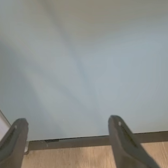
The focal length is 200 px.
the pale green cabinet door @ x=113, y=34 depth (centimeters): 20.8
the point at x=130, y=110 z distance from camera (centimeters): 31.0
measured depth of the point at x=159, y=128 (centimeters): 35.7
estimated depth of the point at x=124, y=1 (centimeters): 18.3
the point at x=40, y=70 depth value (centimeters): 24.0
